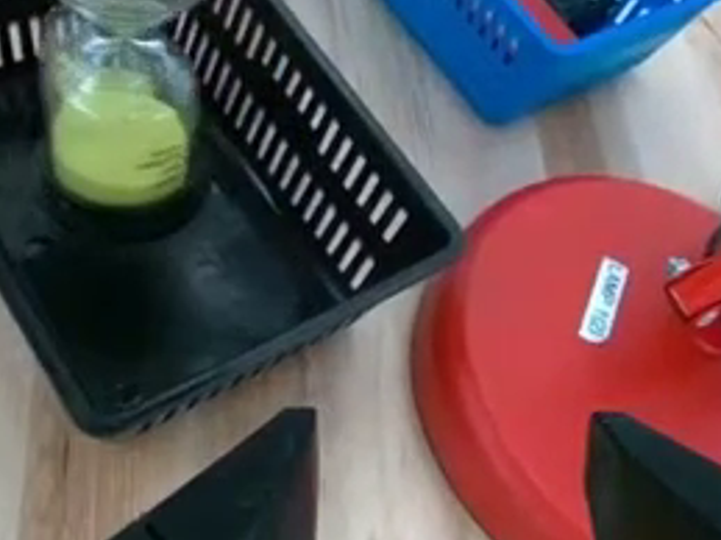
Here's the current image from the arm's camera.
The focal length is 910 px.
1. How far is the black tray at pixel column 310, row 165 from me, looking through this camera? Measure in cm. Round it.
28
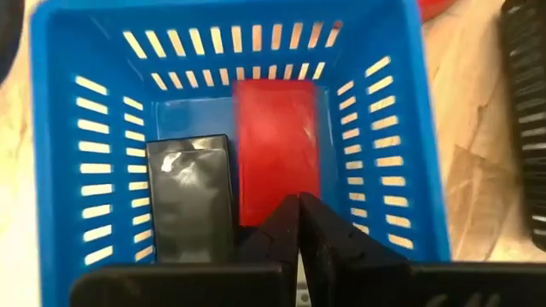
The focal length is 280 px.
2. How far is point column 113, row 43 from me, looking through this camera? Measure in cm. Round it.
9
